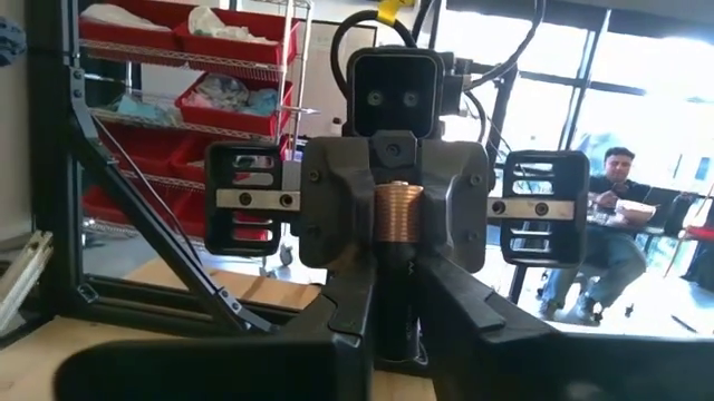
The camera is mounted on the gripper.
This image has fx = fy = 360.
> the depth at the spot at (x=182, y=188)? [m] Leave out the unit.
2.12
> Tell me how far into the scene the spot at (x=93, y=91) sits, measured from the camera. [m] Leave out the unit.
2.32
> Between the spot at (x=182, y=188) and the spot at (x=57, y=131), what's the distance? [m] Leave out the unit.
1.88
